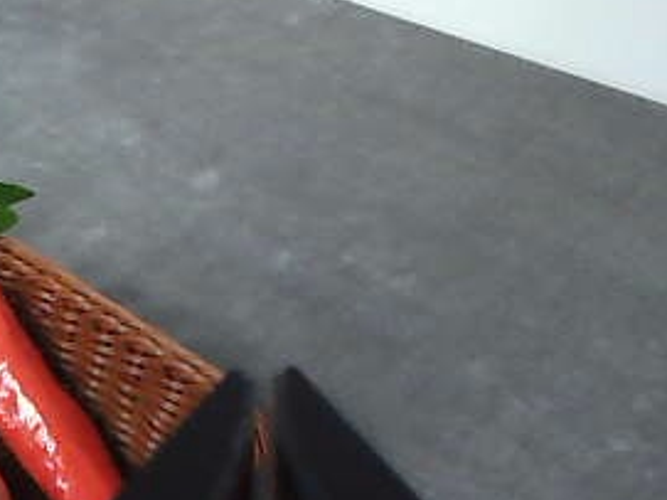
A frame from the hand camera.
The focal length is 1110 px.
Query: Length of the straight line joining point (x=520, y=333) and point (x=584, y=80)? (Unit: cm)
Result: Roughly 22.0 centimeters in a straight line.
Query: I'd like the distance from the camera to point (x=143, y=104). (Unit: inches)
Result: 26.9 inches or so.
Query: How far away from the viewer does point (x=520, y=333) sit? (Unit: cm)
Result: 52.1 centimeters.
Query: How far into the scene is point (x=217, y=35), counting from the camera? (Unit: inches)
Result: I'd estimate 29.3 inches.
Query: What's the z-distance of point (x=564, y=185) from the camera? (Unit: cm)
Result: It's about 60.2 centimeters away.
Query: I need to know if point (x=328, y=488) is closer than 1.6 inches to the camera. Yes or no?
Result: No
